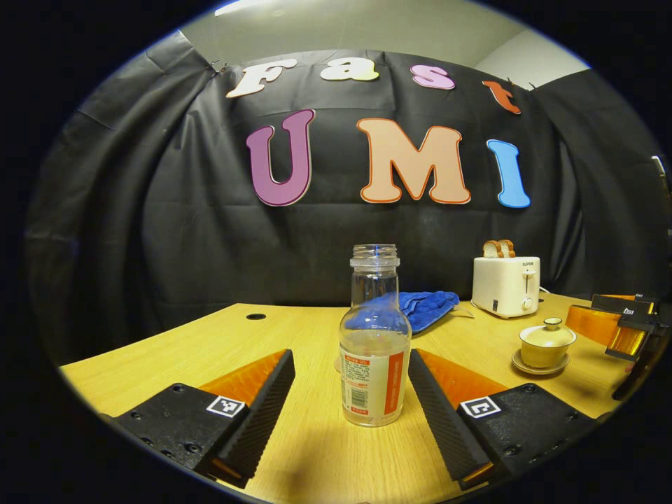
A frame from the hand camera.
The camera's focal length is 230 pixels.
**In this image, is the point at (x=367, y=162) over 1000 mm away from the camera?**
No

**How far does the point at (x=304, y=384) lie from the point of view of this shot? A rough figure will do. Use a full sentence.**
The distance between the lens and the point at (x=304, y=384) is 235 mm.

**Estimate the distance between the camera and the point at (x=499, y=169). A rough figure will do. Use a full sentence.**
From the lens, the point at (x=499, y=169) is about 542 mm away.

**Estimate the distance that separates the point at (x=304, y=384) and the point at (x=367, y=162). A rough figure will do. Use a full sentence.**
The Euclidean distance from the point at (x=304, y=384) to the point at (x=367, y=162) measures 591 mm.

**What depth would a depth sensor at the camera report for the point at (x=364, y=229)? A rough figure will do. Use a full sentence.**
In this image, the depth of the point at (x=364, y=229) is roughly 589 mm.

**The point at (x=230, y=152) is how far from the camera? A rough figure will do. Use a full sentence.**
The range from the camera to the point at (x=230, y=152) is 616 mm.

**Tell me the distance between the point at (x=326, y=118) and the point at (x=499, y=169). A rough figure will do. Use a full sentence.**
A string stretched from the point at (x=326, y=118) to the point at (x=499, y=169) would measure 582 mm.

